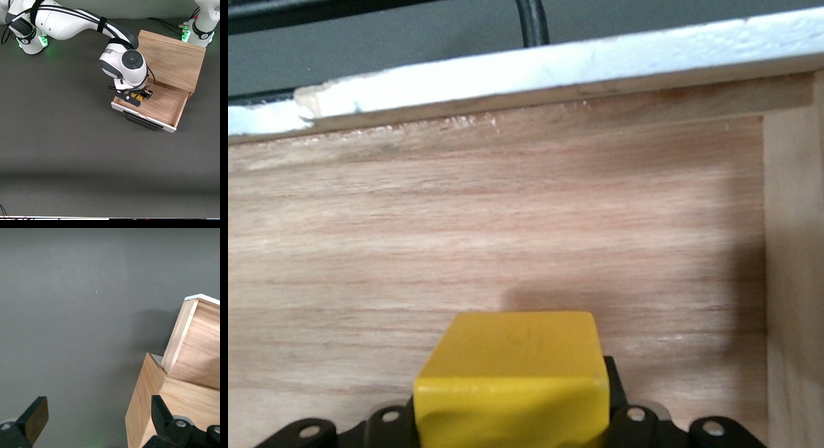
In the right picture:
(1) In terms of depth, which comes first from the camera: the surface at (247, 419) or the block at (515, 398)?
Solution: block at (515, 398)
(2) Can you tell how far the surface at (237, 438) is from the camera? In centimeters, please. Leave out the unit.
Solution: 21.9
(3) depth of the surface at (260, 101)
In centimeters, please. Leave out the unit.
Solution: 11.6
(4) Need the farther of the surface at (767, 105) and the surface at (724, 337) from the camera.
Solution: surface at (724, 337)
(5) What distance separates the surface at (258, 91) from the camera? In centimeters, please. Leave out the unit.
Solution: 27.5
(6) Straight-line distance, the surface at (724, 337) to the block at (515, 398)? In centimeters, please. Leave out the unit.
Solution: 12.1
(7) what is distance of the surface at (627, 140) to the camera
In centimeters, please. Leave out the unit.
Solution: 16.8
